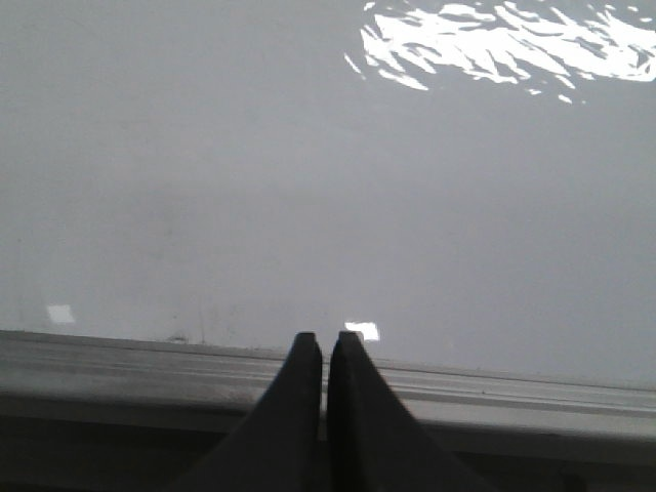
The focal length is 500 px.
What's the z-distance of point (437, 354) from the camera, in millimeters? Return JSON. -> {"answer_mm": 172}
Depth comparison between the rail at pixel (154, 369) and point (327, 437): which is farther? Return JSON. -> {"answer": "rail at pixel (154, 369)"}
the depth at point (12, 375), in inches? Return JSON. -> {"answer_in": 6.5}
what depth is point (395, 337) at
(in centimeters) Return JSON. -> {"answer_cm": 17.3}
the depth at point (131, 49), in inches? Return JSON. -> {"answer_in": 7.0}
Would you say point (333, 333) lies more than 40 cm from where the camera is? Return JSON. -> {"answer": false}
